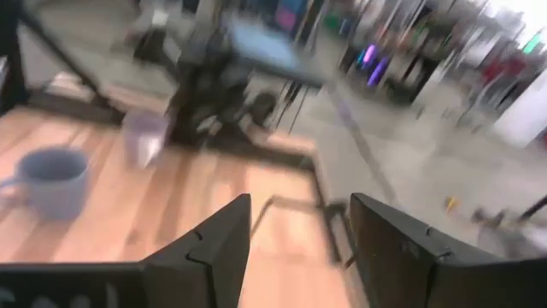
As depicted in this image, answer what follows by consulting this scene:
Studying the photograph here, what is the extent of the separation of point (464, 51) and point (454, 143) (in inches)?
55.49

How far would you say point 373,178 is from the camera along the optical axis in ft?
8.718

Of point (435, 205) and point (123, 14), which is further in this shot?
point (123, 14)

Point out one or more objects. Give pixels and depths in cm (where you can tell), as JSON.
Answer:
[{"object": "lavender mug", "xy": [144, 135], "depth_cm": 54.6}, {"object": "blue-grey mug", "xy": [51, 180]}]

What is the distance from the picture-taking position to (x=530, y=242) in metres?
2.487

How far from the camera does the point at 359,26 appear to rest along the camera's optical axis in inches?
181.93

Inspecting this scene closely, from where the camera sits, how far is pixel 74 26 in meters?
2.859

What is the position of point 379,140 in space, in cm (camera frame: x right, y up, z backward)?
(126.1, 18.4, -336.6)

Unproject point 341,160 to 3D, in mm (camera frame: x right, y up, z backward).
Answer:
(645, -43, -2703)

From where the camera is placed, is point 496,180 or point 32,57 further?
point 496,180

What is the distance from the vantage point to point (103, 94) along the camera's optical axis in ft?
2.096

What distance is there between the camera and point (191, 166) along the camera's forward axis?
2.185 ft

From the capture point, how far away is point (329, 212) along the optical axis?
68.9 cm

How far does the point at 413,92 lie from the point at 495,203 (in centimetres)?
200.7

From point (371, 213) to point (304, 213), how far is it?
60.3cm

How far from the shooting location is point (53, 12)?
9.591ft

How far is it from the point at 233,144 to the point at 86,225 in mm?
399

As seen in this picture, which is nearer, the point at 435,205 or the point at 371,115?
the point at 435,205
